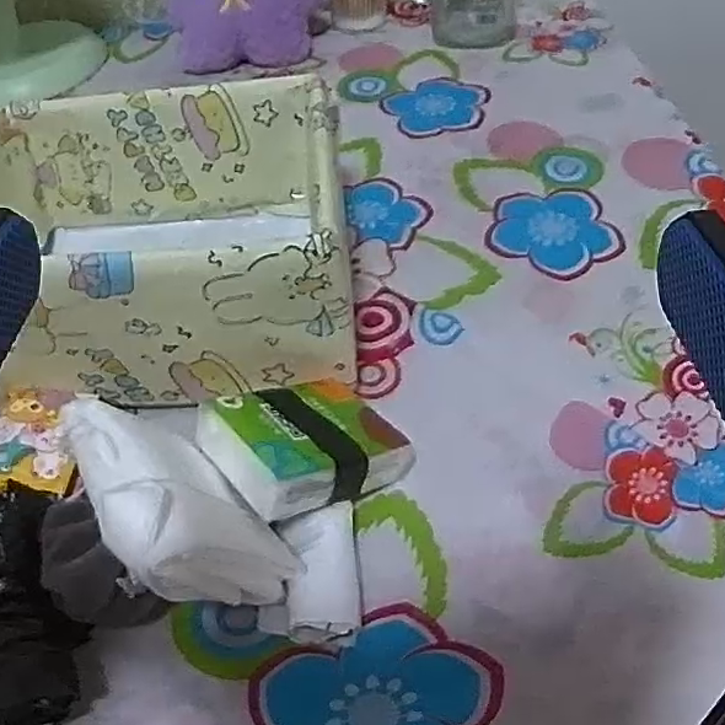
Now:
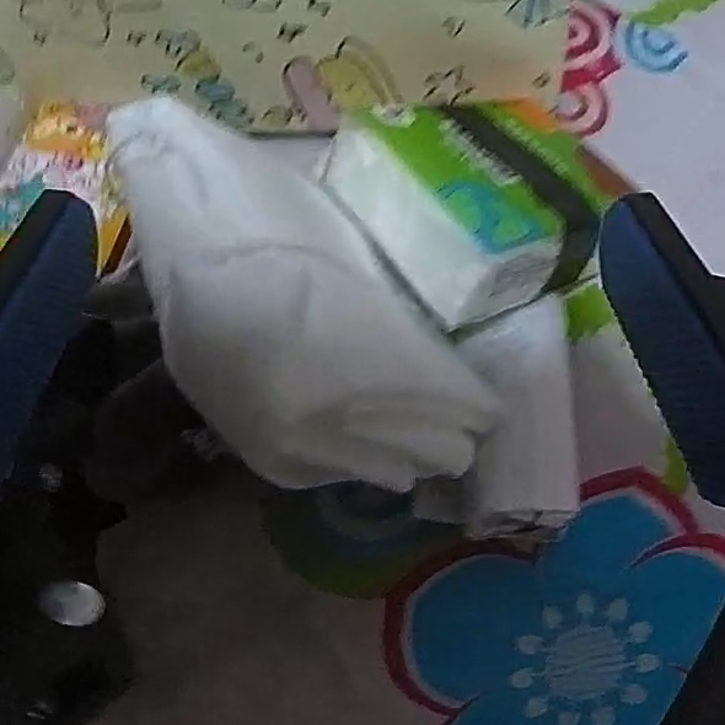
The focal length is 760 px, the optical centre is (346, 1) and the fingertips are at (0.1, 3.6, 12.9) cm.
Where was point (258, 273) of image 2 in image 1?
[146, 496]
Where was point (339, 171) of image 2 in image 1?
[200, 434]
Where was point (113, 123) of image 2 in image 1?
[63, 413]
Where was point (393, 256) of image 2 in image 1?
[233, 482]
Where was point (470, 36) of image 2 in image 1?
[284, 345]
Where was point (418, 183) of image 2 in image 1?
[243, 442]
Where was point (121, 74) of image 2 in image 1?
[64, 371]
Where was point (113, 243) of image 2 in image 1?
[68, 480]
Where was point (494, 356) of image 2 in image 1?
[301, 538]
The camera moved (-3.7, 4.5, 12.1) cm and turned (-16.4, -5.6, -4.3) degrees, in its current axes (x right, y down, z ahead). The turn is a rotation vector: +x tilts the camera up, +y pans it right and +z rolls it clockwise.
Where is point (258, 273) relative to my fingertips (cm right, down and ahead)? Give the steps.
In image 1: (146, 496)
Lens distortion: too large to triangulate
Depth ≈ 11.2 cm
Right of the camera ≈ -1.4 cm
Down from the camera ≈ 4.2 cm
From the fingertips = (right, down, depth) - fingertips = (-1.4, 4.2, 11.2) - (0.1, 3.6, 12.9) = (-1.5, 0.6, -1.7) cm
Between the fingers? yes
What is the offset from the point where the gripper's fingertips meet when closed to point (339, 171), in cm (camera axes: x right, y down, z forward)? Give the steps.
In image 1: (200, 434)
Lens distortion: too large to triangulate
Depth ≈ 17.2 cm
Right of the camera = (x - centre x) × depth / focal length = (339 - 346) × 17.2 / 760 = -0.2 cm
Down from the camera = (y - centre y) × depth / focal length = (171 - 1) × 17.2 / 760 = 3.8 cm
From the fingertips = (right, down, depth) - fingertips = (-0.2, 3.8, 17.2) - (0.1, 3.6, 12.9) = (-0.3, 0.2, 4.3) cm
Between the fingers? no
